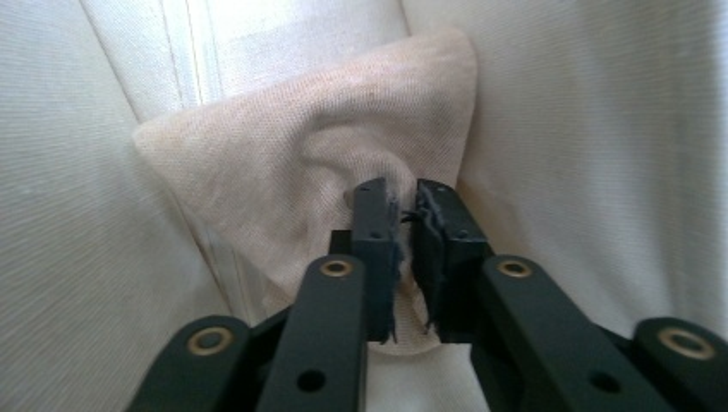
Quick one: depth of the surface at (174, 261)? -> From the viewpoint of this photo, the surface at (174, 261) is 4.0 inches away.
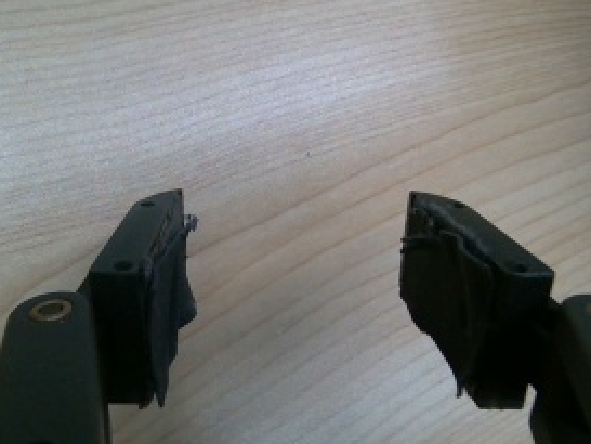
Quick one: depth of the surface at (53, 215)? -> From the viewpoint of this photo, the surface at (53, 215) is 4.1 inches away.
